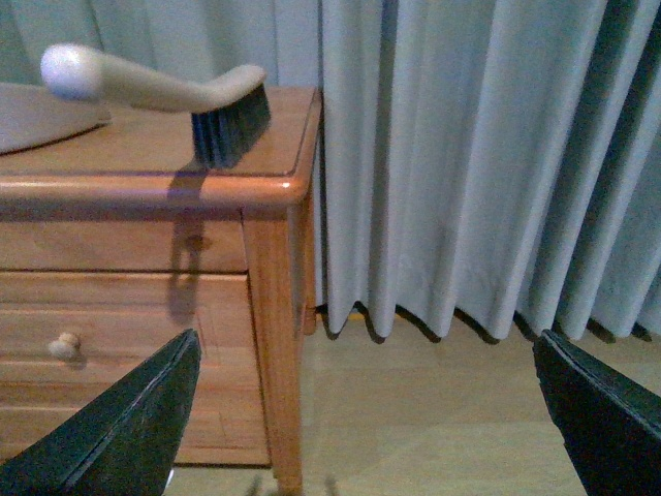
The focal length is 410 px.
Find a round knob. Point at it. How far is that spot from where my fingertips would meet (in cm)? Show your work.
Where the fingertips would meet: at (362, 345), depth ≈ 10.0 cm
Round knob: at (65, 346), depth ≈ 41.5 cm
Ahead = object depth - fingertip depth = 41.5 - 10.0 = 31.5 cm
Right of the fingertips ≈ -27.8 cm
Down from the fingertips ≈ 7.3 cm
Distance = sqrt(ahead^2 + right^2 + down^2) = sqrt(31.5^2 + (-27.8)^2 + 7.3^2) = 42.6 cm
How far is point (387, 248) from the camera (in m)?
0.777
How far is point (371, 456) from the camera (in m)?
0.690
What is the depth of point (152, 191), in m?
0.324
